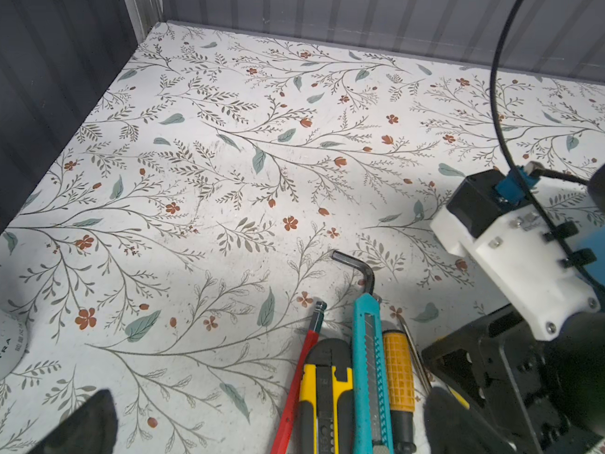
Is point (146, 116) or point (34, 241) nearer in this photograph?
point (34, 241)

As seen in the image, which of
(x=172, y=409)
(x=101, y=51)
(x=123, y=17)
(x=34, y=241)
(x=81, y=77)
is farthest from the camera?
(x=123, y=17)

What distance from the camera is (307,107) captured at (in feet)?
1.414

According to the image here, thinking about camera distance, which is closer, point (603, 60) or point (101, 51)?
point (101, 51)

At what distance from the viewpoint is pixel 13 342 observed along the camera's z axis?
0.221m

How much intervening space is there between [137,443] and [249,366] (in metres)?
0.096

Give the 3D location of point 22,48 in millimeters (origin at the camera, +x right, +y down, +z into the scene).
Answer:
(-320, -190, 324)

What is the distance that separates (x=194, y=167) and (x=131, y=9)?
35.7cm

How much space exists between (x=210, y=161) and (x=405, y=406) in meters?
0.298

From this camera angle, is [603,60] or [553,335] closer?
[553,335]

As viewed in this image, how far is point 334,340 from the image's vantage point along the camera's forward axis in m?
0.256

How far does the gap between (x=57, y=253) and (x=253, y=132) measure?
0.252m

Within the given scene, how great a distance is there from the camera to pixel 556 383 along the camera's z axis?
0.582 ft

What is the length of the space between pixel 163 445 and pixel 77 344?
108 millimetres

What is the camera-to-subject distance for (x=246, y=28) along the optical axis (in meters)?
0.553

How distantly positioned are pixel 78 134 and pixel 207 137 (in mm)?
162

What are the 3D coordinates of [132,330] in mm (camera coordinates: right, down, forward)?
(-149, 84, 257)

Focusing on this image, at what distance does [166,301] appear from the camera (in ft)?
0.897

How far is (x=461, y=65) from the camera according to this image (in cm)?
51.9

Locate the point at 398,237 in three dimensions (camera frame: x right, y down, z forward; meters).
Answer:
(0.097, 0.010, 0.340)

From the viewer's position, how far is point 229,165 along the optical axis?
0.363 metres

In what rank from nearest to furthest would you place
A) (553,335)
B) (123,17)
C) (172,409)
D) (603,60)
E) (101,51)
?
(553,335) → (172,409) → (101,51) → (123,17) → (603,60)

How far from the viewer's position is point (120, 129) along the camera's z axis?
1.229 feet
